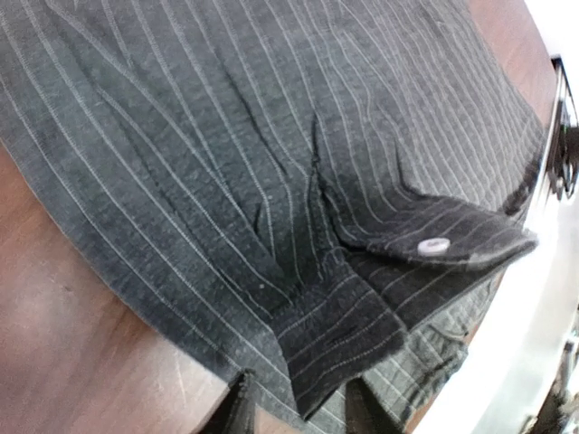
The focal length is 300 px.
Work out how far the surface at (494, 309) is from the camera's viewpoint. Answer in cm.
About 24.5 centimetres.
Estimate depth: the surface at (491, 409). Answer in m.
About 0.283 metres.
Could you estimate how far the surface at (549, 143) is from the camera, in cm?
About 31.8 centimetres.
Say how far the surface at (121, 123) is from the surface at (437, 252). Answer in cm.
About 12.5 centimetres.
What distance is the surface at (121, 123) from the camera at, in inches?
About 3.8 inches.
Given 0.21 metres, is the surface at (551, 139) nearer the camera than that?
No.
